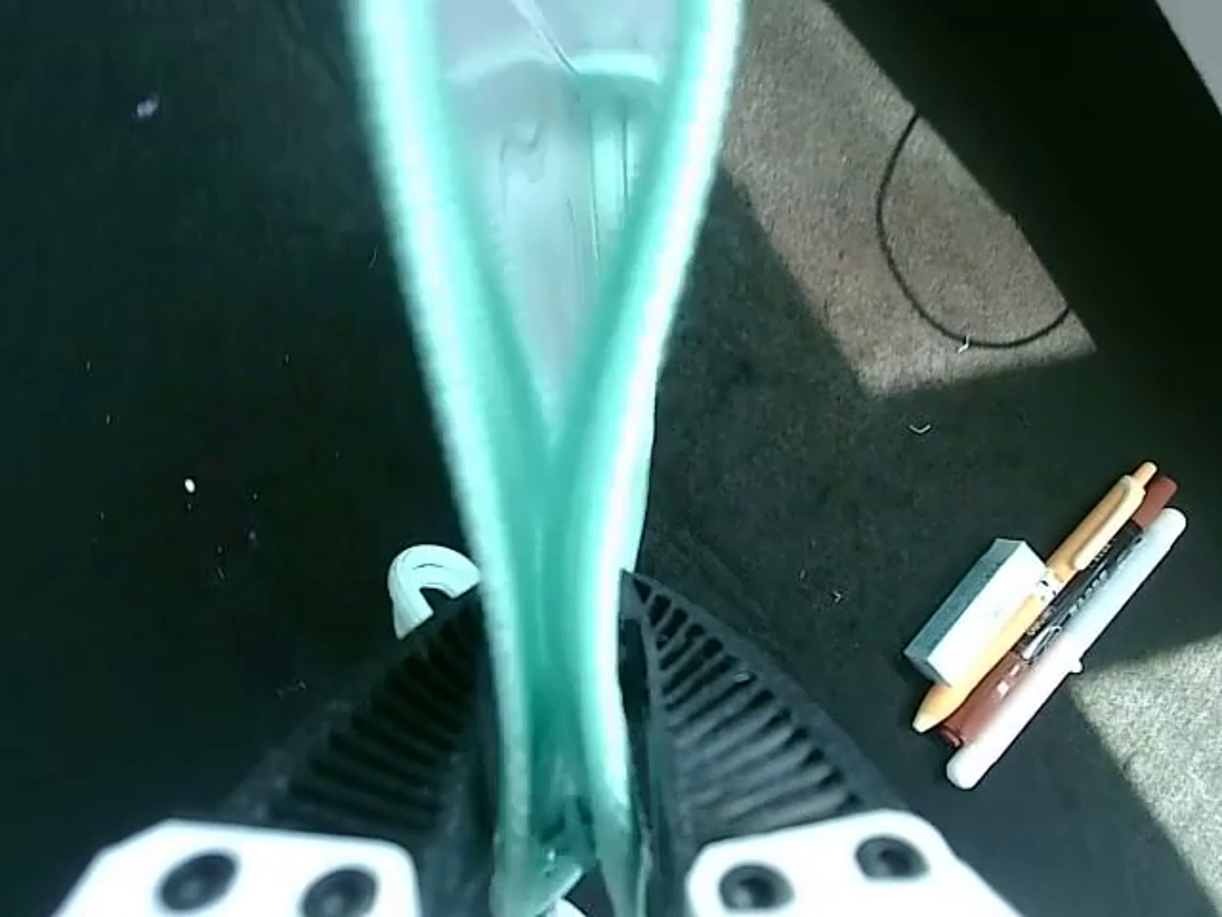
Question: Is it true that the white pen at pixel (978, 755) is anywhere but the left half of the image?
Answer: yes

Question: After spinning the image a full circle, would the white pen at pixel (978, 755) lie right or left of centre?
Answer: right

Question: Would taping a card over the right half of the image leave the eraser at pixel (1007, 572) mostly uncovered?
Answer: no

